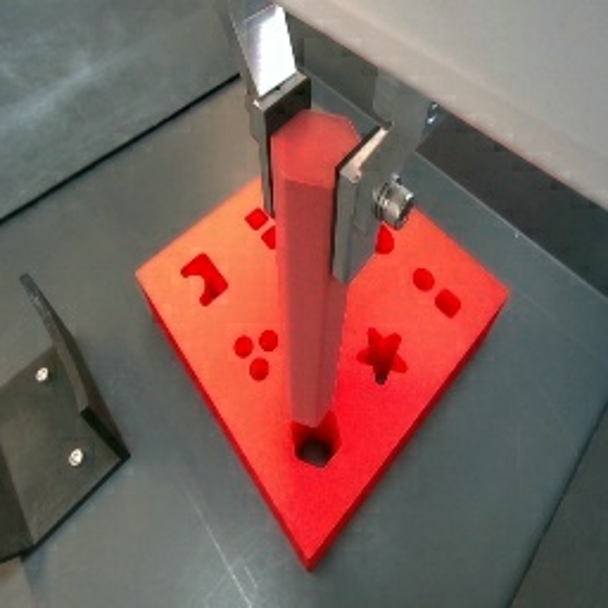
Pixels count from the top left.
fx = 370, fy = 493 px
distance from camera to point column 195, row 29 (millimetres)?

514 millimetres.

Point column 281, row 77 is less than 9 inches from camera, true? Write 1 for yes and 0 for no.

1

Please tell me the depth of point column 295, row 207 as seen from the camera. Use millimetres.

127 millimetres.

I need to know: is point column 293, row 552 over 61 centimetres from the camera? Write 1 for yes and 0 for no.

0

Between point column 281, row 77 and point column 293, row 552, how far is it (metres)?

0.240 metres.

